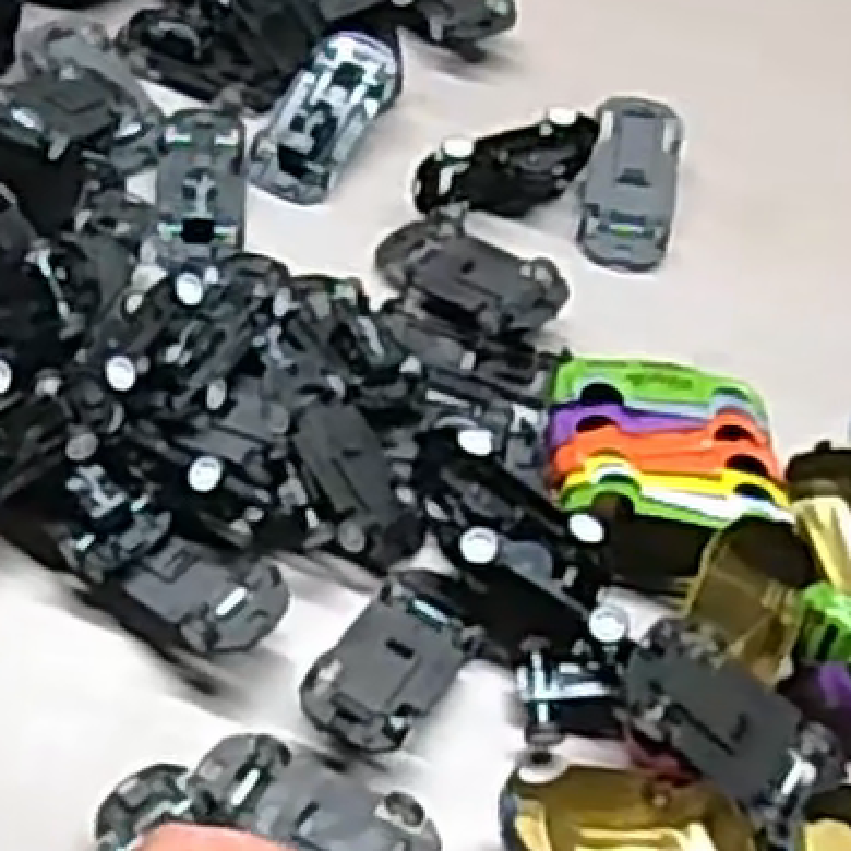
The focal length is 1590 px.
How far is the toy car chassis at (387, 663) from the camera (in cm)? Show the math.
Edges: (446, 581), (316, 730)
Actual size ≈ 5.3 cm
Size in the image = √((446 − 316)² + (730 − 581)²) = 198 px
Distance = focal length × actual size / size in the image = 1590 × 5.3 / 198 = 42.6 cm
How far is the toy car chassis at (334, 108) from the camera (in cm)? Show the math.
Edges: (381, 37), (269, 195)
Actual size ≈ 6.7 cm
Size in the image = √((381 − 269)² + (195 − 37)²) = 194 px
Distance = focal length × actual size / size in the image = 1590 × 6.7 / 194 = 54.9 cm
